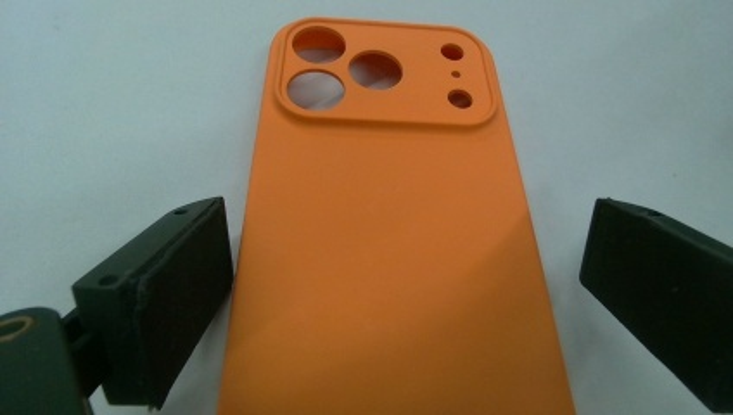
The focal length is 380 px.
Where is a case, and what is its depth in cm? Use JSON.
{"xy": [389, 260], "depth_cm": 9.1}
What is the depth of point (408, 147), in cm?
10.6
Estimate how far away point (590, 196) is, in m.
0.12
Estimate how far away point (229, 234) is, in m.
0.10
